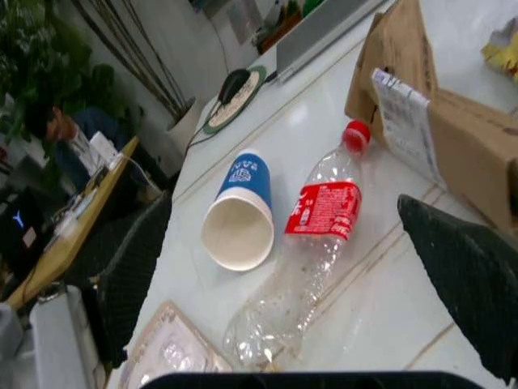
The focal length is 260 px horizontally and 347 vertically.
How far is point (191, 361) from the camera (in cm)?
30.3
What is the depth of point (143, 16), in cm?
230.9
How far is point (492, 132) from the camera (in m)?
0.147
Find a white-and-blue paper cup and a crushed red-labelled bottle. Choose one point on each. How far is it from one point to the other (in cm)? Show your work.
White-and-blue paper cup: at (242, 214), depth: about 32.8 cm
Crushed red-labelled bottle: at (312, 252), depth: about 24.8 cm
Difference in the image plane: about 7.4 cm
Depth difference = 32.8 - 24.8 = 8.0 cm
Straight-line distance = sqrt(difference in the image plane^2 + depth difference^2) = sqrt(7.4^2 + 8.0^2) = 10.9 cm
